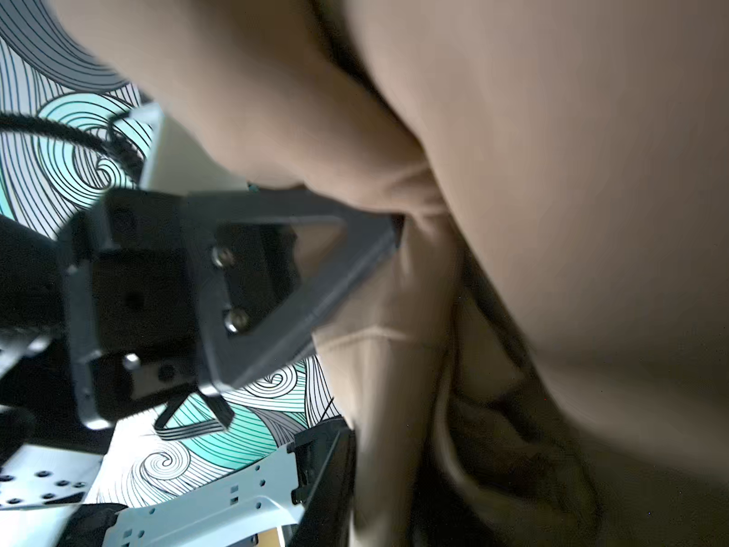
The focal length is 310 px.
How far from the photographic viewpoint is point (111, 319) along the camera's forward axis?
0.099 metres

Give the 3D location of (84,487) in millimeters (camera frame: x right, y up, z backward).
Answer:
(-177, -126, -195)

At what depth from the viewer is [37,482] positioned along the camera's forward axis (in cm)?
17.7

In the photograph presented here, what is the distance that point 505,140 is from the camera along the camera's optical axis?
0.157 feet

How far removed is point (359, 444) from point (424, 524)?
0.80 inches

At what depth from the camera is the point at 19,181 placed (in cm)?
46.4

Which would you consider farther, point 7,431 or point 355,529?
point 7,431

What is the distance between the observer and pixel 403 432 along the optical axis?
0.071 metres

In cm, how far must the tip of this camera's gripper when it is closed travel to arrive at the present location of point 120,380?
8.2

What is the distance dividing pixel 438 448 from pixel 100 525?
41.4 centimetres

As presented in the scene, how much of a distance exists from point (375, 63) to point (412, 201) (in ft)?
0.085

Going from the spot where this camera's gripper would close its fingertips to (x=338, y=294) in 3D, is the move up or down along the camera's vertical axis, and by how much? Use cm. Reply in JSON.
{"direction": "up", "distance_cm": 4.4}

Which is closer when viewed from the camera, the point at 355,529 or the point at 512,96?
the point at 512,96

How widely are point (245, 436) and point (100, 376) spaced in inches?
28.38

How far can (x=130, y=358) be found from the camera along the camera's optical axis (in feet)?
0.337

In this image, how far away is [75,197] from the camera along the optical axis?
0.484m

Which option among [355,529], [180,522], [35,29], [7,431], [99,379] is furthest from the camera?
[35,29]

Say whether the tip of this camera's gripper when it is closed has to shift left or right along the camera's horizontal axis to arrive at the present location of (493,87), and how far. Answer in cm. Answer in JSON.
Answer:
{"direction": "right", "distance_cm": 1.8}

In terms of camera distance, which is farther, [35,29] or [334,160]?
[35,29]

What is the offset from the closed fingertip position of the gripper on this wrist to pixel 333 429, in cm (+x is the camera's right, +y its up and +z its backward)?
(-3.9, -12.8, -28.0)

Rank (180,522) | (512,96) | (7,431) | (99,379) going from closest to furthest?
(512,96), (99,379), (7,431), (180,522)

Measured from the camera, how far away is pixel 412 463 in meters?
0.071

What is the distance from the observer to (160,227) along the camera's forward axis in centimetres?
11.1

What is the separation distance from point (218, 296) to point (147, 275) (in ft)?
0.090

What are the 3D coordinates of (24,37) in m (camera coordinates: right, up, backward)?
(-0.467, 0.301, -0.422)

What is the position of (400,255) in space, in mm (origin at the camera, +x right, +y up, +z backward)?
(9, 4, -76)
